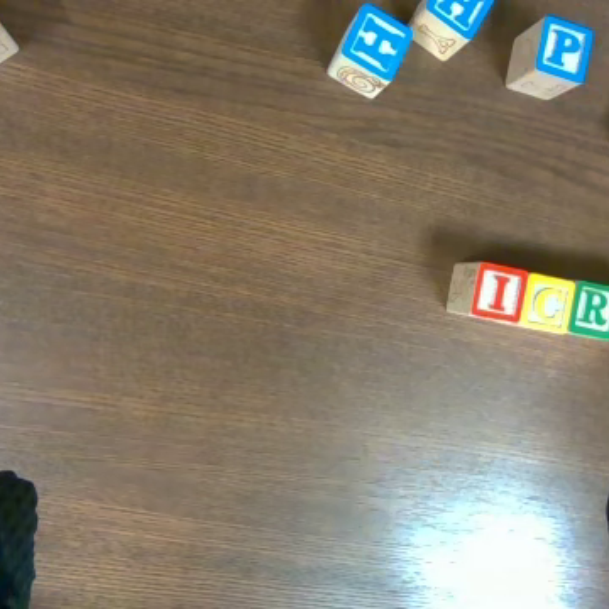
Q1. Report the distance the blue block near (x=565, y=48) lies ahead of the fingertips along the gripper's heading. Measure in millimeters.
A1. 258 millimeters

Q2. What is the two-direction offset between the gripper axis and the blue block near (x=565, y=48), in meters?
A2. right 0.142 meters and up 0.067 meters

